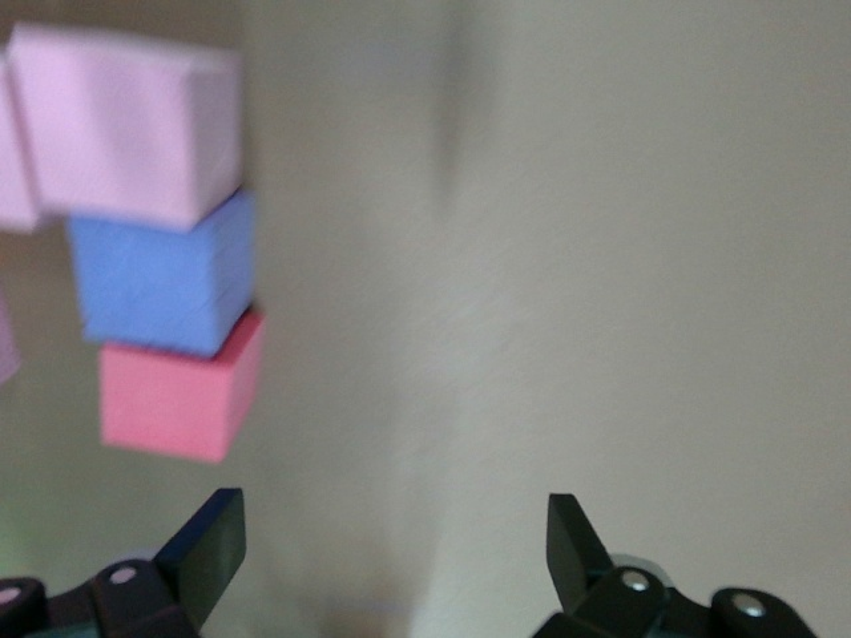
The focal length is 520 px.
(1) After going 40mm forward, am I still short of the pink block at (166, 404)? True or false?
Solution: true
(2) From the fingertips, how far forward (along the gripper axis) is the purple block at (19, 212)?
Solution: 49mm
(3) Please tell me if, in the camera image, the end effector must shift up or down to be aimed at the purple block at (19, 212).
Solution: up
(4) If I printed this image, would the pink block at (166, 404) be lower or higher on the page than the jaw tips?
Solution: higher
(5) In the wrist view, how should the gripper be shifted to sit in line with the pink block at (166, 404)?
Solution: left 119mm, up 15mm
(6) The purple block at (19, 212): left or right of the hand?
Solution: left
